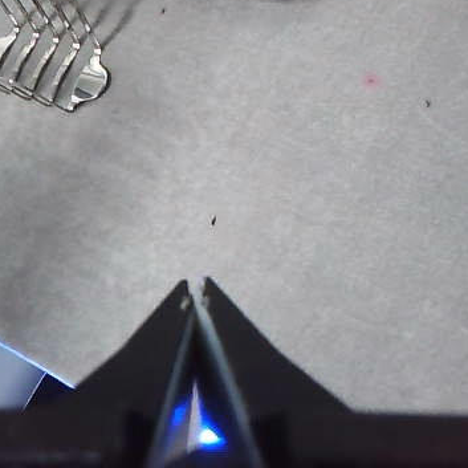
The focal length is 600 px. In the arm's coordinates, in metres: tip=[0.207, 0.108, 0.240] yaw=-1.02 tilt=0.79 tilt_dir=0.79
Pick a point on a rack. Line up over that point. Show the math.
Rack: pixel (43, 49)
Where the gripper would land: (289, 391)
Offset right in the image: about -0.174 m
Offset up in the image: about 0.246 m
Image right, in the arm's axes = (cos(yaw), sin(yaw)) = (cos(-1.02), sin(-1.02)) = (0.523, -0.852)
Image up, in the arm's axes = (-sin(yaw), cos(yaw)) = (0.852, 0.523)
Move = offset right * image right + offset up * image up = -0.174 * (0.523, -0.852) + 0.246 * (0.852, 0.523) = (0.119, 0.277) m
Target = tip + move = (0.207, 0.108) + (0.119, 0.277) = (0.326, 0.385) m
Length of the move = sqrt(0.119^2 + 0.277^2) = 0.301 m
Lined up before the move (within 0.02 m)? 0.301 >= 0.02, so no
